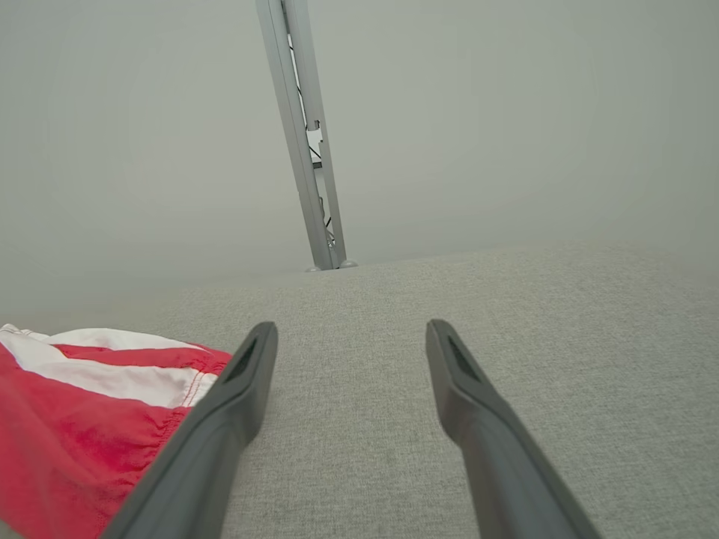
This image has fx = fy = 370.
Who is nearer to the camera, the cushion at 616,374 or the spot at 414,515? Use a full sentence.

Between the spot at 414,515 and the cushion at 616,374, the nearer to the camera turns out to be the spot at 414,515.

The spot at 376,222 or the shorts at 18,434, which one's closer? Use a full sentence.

For the shorts at 18,434 versus the spot at 376,222, closer to the camera is the shorts at 18,434.

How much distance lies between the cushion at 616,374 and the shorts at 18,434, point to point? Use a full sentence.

The distance of the cushion at 616,374 from the shorts at 18,434 is about 36.1 cm.

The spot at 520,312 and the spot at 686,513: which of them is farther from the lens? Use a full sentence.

When the spot at 520,312 and the spot at 686,513 are compared by camera distance, the farther is the spot at 520,312.

